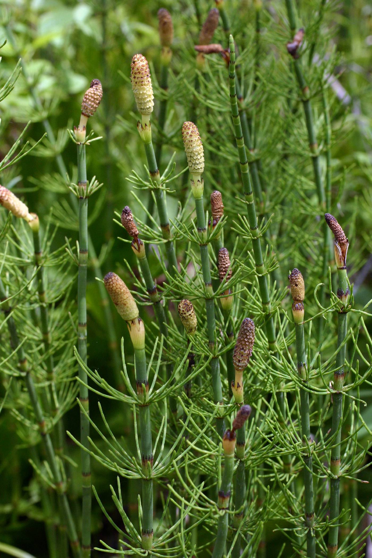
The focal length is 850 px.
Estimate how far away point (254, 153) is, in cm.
47.5
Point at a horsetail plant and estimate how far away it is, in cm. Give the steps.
Pixel: (202, 231)
Opposite edges: (190, 122), (222, 434)
Apparent span = √((222 - 190)² + (434 - 122)²) = 314 px
Actual span ≈ 12.5 cm
Depth = focal length × actual span / apparent span = 850 × 12.5 / 314 = 33.8 cm
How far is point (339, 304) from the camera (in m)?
0.344
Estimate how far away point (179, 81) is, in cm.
49.0
